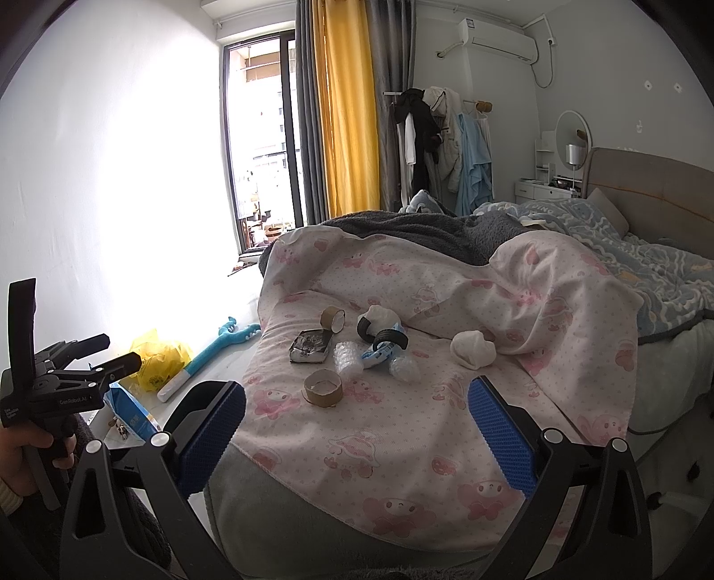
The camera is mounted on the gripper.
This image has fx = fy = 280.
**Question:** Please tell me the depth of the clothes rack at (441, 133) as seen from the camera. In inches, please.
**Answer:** 69.1 in

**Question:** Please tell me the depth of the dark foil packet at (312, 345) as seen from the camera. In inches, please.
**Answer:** 15.9 in

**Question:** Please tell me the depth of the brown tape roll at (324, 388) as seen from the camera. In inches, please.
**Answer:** 12.3 in

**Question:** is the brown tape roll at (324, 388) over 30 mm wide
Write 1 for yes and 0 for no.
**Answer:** 1

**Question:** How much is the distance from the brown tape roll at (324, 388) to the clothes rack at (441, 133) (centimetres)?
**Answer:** 212.4 cm

